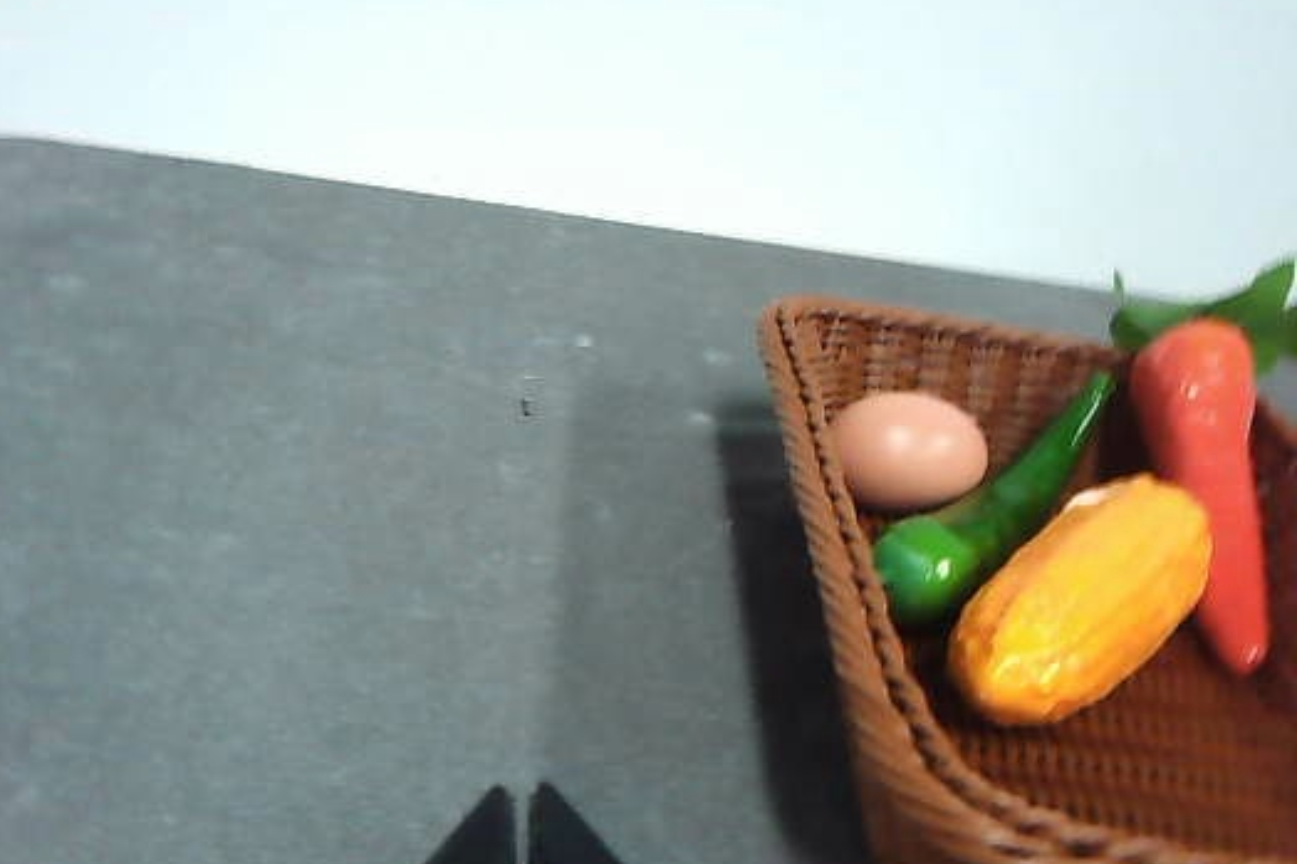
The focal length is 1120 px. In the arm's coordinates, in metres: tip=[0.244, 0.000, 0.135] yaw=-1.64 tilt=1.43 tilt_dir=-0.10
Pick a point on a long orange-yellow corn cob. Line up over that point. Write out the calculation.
Long orange-yellow corn cob: pixel (1080, 600)
Spot straight below the gripper: below the image
Gap right in the image ~ 0.162 m
Gap up in the image ~ 0.170 m
Image right, in the arm's axes = (cos(yaw), sin(yaw)) = (cos(-1.64), sin(-1.64)) = (-0.069, -0.998)
Image up, in the arm's axes = (-sin(yaw), cos(yaw)) = (0.998, -0.069)
Move = gap right * image right + gap up * image up = 0.162 * (-0.069, -0.998) + 0.170 * (0.998, -0.069) = (0.158, -0.173) m
Target = tip + move = (0.244, 0.000) + (0.158, -0.173) = (0.402, -0.173) m
Length of the move = sqrt(0.158**2 + (-0.173)**2) = 0.234 m
Lined up before the move (within 0.02 m)? 0.234 >= 0.02, so no
